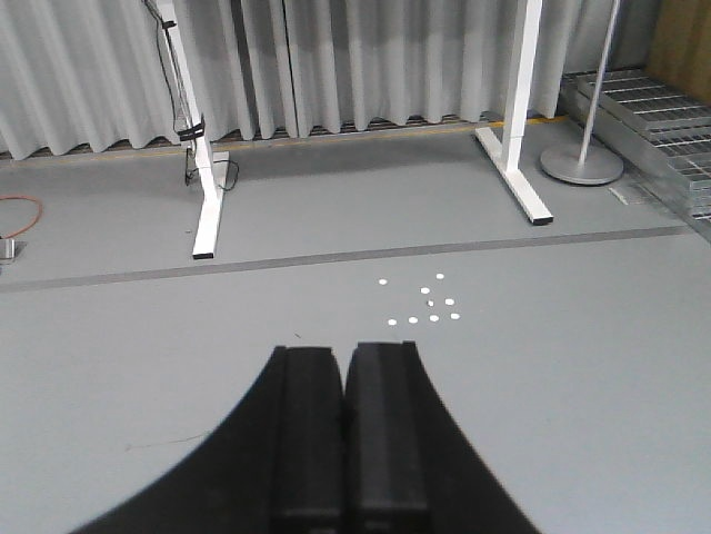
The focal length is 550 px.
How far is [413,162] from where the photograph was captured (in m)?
2.072

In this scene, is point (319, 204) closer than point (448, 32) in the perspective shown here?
Yes

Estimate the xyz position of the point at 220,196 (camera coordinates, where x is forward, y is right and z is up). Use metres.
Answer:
(1.934, -0.429, 0.166)

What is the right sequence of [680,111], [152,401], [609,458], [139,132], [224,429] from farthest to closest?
[139,132] → [680,111] → [152,401] → [609,458] → [224,429]

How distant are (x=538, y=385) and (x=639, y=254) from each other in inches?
23.74

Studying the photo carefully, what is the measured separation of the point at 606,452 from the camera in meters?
1.062

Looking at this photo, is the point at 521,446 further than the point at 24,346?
No

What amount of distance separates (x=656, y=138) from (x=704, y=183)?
246 millimetres

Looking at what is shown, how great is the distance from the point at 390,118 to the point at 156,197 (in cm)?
99.4

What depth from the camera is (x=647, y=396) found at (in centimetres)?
116.3

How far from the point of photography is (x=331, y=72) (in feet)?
6.974

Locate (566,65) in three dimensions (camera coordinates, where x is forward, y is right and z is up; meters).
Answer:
(2.373, 0.963, 0.767)

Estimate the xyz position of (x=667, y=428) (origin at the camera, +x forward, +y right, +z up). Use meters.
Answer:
(1.096, 0.646, -0.369)

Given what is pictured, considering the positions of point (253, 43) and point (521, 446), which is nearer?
point (521, 446)

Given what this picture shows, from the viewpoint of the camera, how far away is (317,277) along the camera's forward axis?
1.550 meters

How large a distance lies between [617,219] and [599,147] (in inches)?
18.24

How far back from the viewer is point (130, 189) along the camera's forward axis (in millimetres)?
2022

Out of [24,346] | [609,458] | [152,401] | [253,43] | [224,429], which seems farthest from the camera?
[253,43]

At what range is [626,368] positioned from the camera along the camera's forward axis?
1.226m

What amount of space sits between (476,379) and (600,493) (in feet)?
1.048

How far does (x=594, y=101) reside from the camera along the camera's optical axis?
1.805 m

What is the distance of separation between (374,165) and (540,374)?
1.086 m

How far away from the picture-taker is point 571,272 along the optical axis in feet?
4.944
